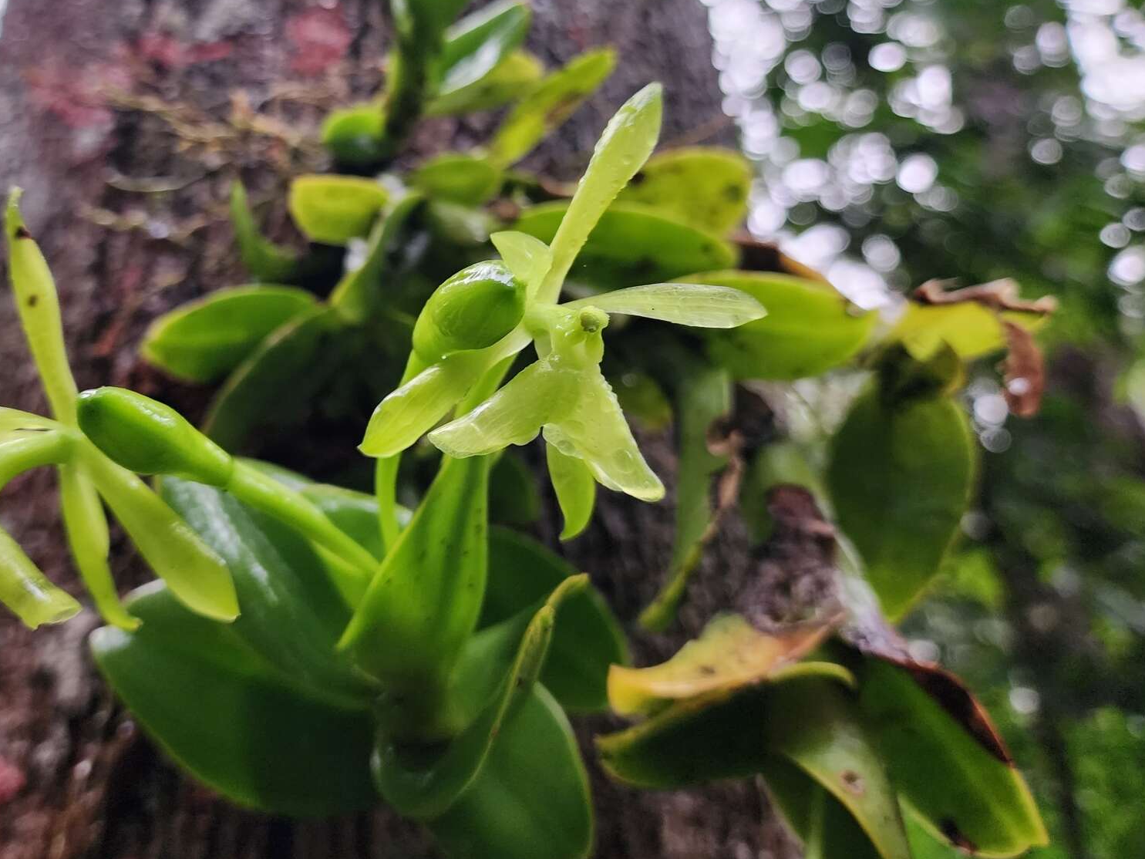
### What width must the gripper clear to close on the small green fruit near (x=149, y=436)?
7 mm

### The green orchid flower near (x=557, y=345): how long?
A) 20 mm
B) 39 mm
B)

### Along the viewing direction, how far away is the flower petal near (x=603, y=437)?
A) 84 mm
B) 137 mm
A)

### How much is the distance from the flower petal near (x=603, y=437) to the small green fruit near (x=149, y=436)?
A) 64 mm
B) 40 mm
B)

